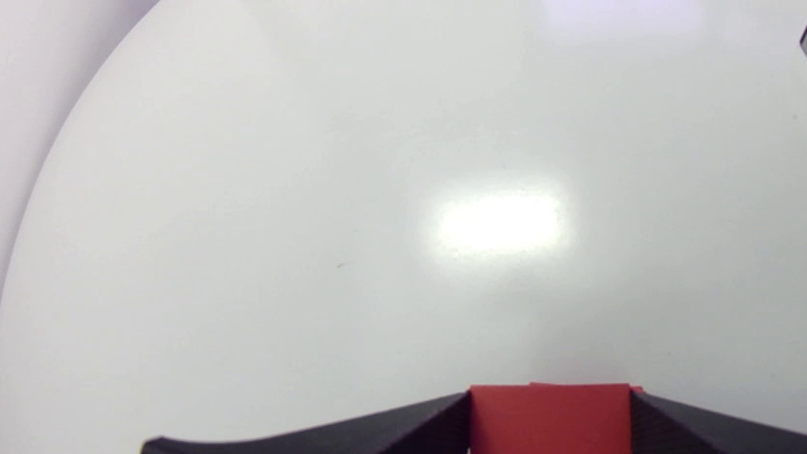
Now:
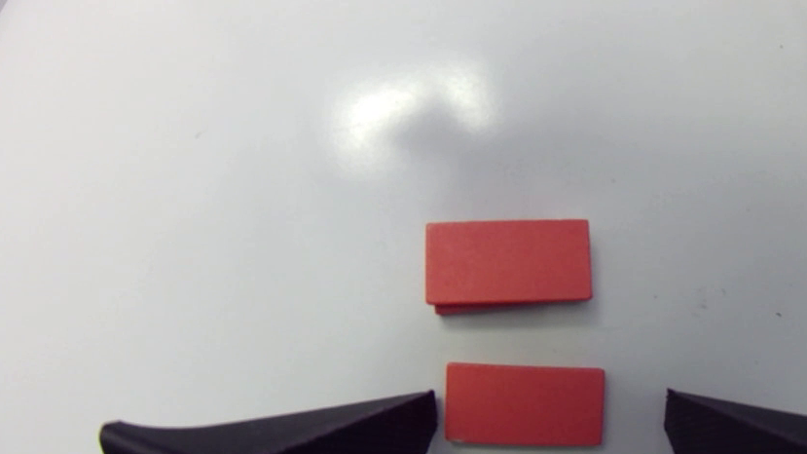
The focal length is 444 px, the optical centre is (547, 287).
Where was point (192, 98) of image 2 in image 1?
[333, 226]
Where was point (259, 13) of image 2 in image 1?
[393, 162]
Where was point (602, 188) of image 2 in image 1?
[659, 355]
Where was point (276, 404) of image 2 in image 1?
out of view
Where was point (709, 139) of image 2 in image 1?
[747, 316]
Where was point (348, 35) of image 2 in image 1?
[471, 204]
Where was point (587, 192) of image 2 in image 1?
[648, 358]
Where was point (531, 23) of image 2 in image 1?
[616, 212]
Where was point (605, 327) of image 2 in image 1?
out of view
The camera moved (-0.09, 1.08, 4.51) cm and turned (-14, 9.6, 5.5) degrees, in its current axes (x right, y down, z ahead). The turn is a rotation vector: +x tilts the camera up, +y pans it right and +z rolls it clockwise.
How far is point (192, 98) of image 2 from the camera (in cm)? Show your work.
Same point in image 1: (333, 226)
Lens distortion: too large to triangulate
Depth by eye ~ 11.5 cm
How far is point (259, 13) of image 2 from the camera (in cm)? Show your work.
Same point in image 1: (393, 162)
Lens distortion: too large to triangulate
Depth by eye ~ 12.1 cm
